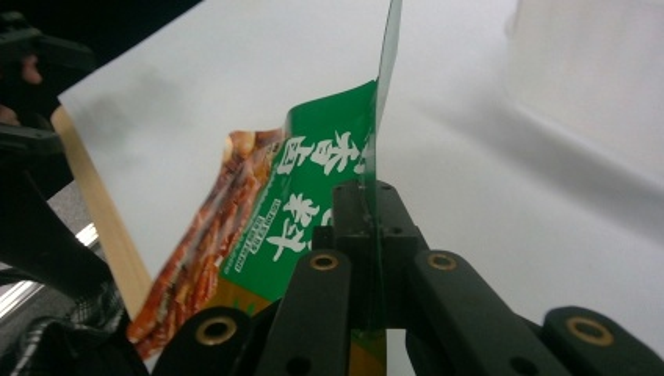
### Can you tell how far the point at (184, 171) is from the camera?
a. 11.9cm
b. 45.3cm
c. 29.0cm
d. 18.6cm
c

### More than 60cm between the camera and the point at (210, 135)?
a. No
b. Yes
a

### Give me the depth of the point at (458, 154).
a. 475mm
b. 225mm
b

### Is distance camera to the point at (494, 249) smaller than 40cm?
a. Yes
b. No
a

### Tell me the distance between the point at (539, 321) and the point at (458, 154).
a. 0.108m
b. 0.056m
a

